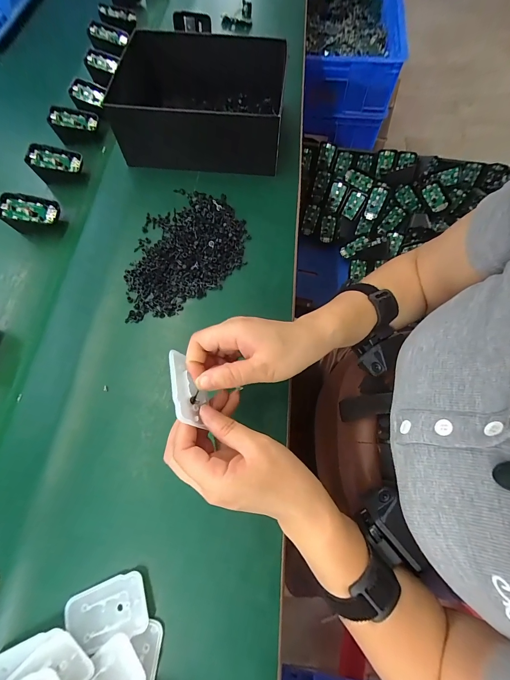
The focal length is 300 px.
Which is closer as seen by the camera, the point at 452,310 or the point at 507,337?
the point at 507,337

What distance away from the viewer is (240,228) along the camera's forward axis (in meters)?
0.41

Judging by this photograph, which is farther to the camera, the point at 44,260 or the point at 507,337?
the point at 44,260

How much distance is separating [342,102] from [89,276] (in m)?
0.85

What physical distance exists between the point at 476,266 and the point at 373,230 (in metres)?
0.47

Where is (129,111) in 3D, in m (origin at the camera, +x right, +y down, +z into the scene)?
(-0.159, -0.290, 0.375)

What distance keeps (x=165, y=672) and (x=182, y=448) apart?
0.668 ft

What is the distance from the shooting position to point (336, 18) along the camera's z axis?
945 mm

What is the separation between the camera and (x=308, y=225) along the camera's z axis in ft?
2.23

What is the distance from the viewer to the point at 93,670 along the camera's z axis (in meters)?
0.23

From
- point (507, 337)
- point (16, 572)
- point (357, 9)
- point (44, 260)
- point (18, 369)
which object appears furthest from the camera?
point (357, 9)

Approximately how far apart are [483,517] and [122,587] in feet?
0.94

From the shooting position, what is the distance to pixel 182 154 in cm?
42.2

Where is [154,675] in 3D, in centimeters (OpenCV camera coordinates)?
(-8.3, 27.9, 24.6)

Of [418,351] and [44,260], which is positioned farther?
[44,260]

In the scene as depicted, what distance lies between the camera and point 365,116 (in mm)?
846

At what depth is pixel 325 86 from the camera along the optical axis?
2.515 feet

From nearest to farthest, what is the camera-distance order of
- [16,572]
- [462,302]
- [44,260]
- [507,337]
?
[507,337] → [462,302] → [16,572] → [44,260]

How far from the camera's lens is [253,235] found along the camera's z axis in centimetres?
40.9

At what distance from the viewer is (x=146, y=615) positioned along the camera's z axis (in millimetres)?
251

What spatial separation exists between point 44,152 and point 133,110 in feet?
0.51

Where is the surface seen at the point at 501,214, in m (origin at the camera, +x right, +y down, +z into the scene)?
(0.187, -0.096, 0.224)

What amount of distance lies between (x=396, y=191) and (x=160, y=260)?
21.95 inches
